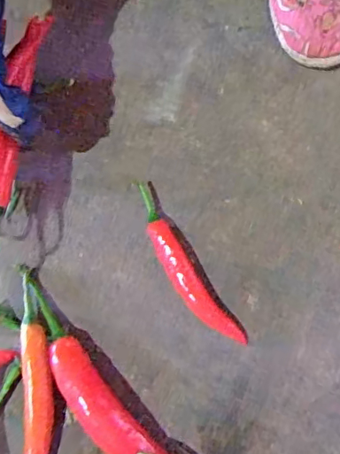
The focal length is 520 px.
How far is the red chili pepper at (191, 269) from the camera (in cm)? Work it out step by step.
Endpoints: (137, 182), (241, 344)
True size ≈ 13.5 cm
Apparent size = √((241 - 137)² + (344 - 182)²) = 193 px
Distance from the camera = focal length · true size / apparent size = 520 · 13.5 / 193 = 36.4 cm
